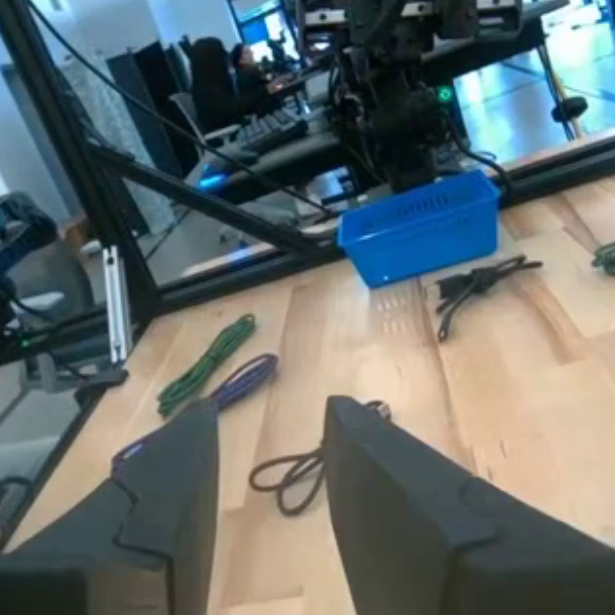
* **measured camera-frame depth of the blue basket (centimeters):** 59.1
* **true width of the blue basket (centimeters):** 14.1
